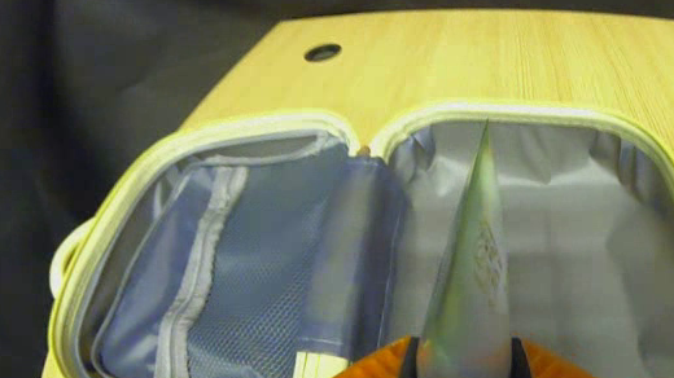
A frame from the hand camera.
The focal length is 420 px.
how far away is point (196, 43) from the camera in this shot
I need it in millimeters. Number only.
723
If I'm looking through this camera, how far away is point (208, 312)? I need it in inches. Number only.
11.1
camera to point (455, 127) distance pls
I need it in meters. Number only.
0.322
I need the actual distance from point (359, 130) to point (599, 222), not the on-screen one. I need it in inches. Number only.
10.1
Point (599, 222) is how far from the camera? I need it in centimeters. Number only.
26.7
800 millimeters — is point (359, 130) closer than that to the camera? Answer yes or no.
yes
